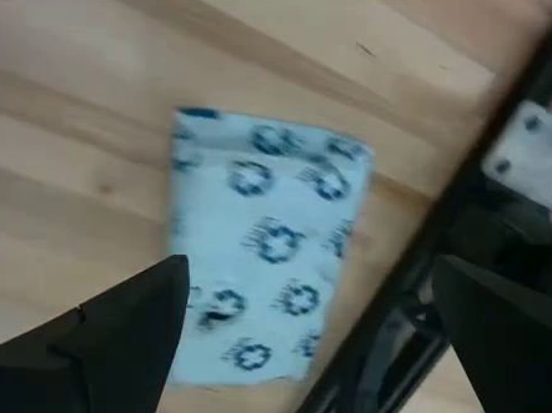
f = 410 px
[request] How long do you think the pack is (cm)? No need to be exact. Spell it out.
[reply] eighteen centimetres
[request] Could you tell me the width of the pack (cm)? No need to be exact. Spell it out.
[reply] eleven centimetres
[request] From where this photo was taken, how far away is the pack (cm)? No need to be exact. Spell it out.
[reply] twenty-four centimetres
